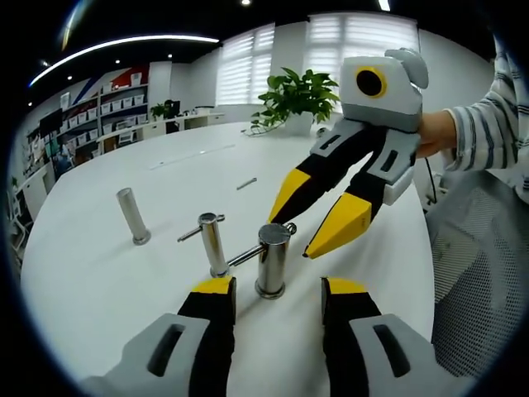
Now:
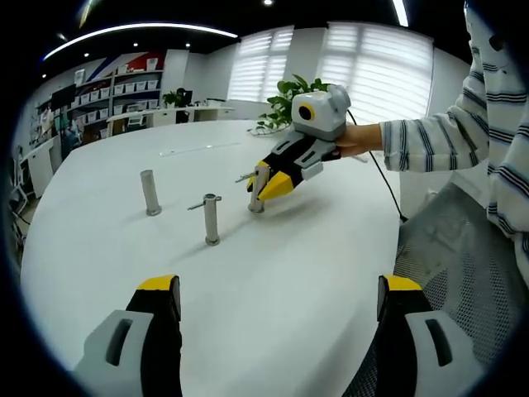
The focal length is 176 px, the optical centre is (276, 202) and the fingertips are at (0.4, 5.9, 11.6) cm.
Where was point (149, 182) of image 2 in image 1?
[128, 203]
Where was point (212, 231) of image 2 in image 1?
[216, 261]
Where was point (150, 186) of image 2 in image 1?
[131, 208]
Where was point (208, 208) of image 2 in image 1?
[207, 234]
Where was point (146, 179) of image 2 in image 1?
[124, 199]
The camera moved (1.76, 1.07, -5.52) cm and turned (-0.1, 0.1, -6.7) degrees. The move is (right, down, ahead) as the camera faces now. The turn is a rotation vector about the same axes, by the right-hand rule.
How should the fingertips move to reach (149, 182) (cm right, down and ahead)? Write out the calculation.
In image 1: (128, 203)
Lens distortion: too large to triangulate
Depth ≈ 19.3 cm
Right of the camera ≈ -17.3 cm
Down from the camera ≈ -2.7 cm
Offset = (right, down, depth) − fingertips = (-17.3, -2.7, 19.3) − (0.4, 5.9, 11.6) = (-17.7, -8.6, 7.7) cm
Would closing now pinch that exact spot? no
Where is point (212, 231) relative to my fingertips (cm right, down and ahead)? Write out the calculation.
In image 1: (216, 261)
Lens distortion: too large to triangulate
Depth ≈ 18.9 cm
Right of the camera ≈ -7.4 cm
Down from the camera ≈ 3.3 cm
Offset = (right, down, depth) − fingertips = (-7.4, 3.3, 18.9) − (0.4, 5.9, 11.6) = (-7.8, -2.6, 7.3) cm
Would closing now pinch that exact spot? no
